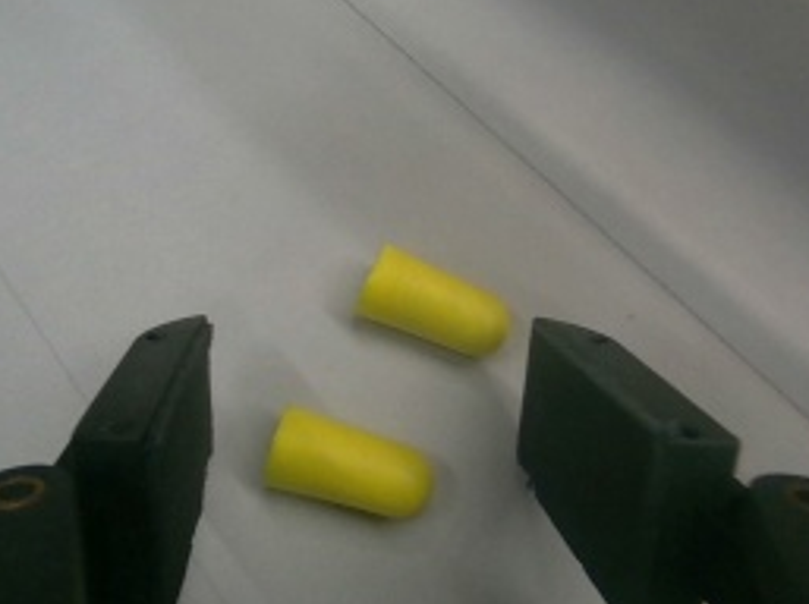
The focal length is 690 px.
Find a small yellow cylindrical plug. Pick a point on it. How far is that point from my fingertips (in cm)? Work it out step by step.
Where the fingertips would meet: at (361, 379), depth ≈ 11.2 cm
Small yellow cylindrical plug: at (338, 464), depth ≈ 9.8 cm
Forward = object depth - fingertip depth = 9.8 - 11.2 = -1.4 cm
Right of the fingertips ≈ -0.4 cm
Down from the fingertips ≈ 1.1 cm
Total distance = sqrt(forward^2 + right^2 + down^2) = sqrt((-1.4)^2 + (-0.4)^2 + 1.1^2) = 1.8 cm
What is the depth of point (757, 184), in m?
0.132
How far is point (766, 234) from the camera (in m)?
0.128
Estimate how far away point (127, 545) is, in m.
0.067
